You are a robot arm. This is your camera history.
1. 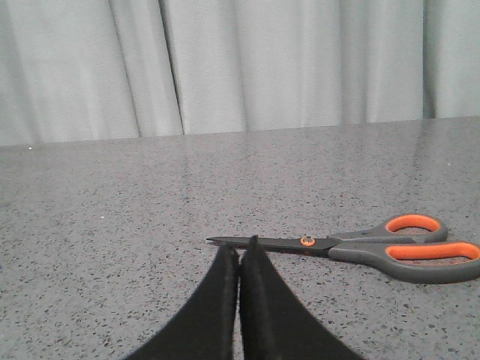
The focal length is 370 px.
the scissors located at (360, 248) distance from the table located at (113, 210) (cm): 23.6
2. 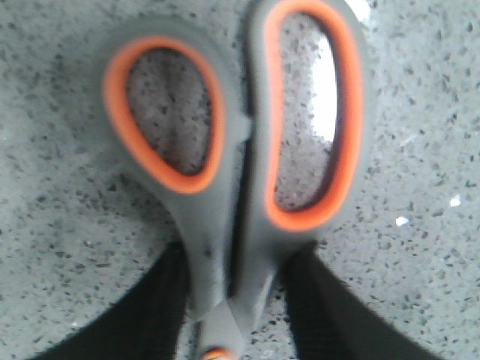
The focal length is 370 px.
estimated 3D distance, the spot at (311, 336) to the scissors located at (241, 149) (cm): 5.3
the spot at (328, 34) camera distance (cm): 10.7
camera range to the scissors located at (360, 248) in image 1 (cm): 27.0
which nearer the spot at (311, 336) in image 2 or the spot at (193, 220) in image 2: spot at (311, 336) in image 2
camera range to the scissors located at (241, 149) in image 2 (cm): 11.0
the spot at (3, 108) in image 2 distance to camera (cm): 11.3
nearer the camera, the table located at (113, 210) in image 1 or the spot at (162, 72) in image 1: table located at (113, 210) in image 1
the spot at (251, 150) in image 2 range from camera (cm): 10.9
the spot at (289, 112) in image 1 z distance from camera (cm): 60.3
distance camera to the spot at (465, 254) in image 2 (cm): 12.6
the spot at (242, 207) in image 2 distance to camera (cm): 11.3
